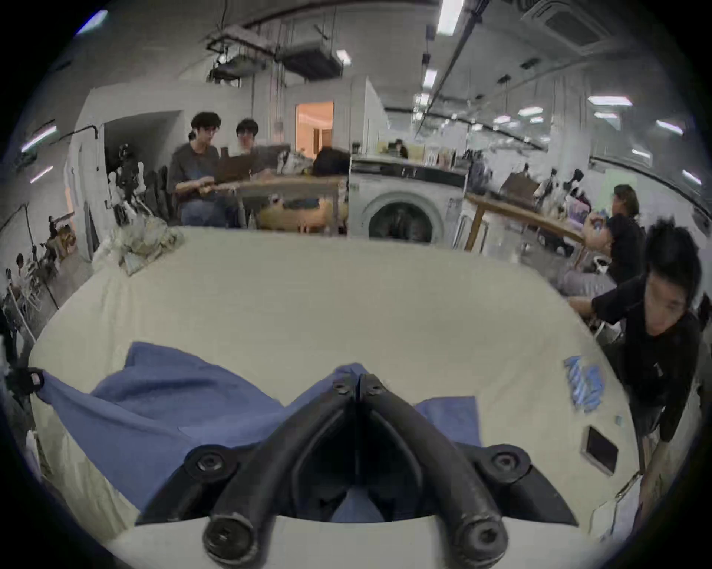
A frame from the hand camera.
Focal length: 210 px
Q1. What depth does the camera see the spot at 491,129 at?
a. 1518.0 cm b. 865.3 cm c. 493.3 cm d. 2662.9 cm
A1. c

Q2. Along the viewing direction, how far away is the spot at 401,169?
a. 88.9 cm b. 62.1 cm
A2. a

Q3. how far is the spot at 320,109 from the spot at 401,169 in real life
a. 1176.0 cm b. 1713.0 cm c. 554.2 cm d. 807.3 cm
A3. c

